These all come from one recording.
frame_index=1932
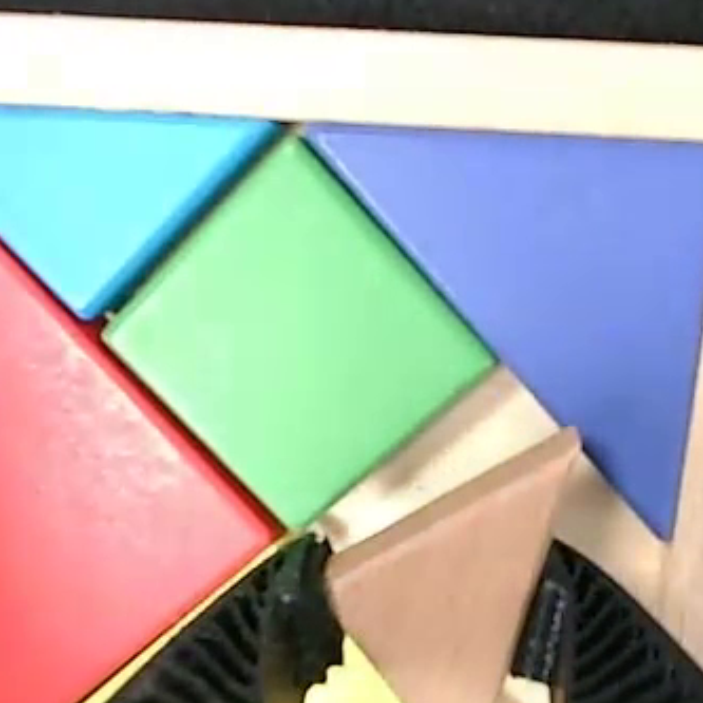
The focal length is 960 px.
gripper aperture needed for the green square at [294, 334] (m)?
0.035
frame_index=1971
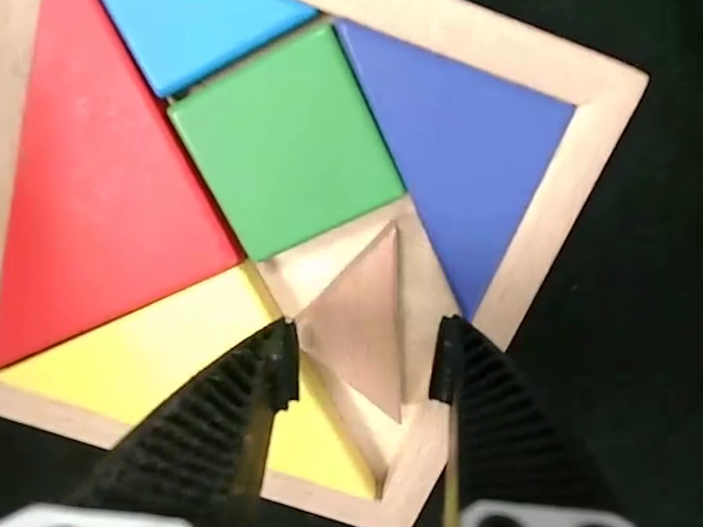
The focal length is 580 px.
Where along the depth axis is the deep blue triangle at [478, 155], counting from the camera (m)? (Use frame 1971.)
0.117
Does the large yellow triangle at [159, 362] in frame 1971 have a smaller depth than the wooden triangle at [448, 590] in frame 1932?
No.
